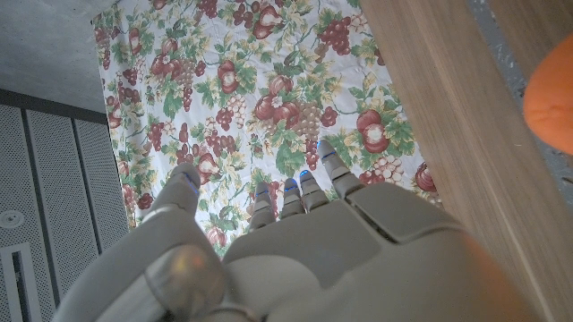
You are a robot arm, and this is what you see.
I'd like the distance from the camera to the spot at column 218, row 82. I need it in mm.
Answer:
592
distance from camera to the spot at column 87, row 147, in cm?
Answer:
122.1
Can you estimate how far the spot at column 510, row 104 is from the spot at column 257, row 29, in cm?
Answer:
56.0
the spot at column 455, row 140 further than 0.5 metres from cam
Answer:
No.
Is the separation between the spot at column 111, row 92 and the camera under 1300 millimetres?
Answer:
Yes.
